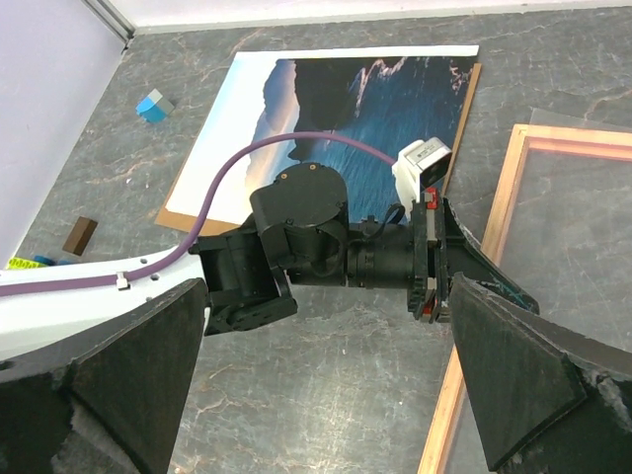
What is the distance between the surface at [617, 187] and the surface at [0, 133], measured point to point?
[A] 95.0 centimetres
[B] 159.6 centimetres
[A]
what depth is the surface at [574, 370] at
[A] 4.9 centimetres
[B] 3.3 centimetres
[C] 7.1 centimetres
[C]
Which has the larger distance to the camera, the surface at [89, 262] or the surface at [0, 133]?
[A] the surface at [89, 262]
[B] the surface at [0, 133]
[B]
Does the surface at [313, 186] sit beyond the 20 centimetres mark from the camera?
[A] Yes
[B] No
[A]
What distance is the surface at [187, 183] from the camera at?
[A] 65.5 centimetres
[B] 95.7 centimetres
[A]
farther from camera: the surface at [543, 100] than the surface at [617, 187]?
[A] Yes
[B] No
[A]
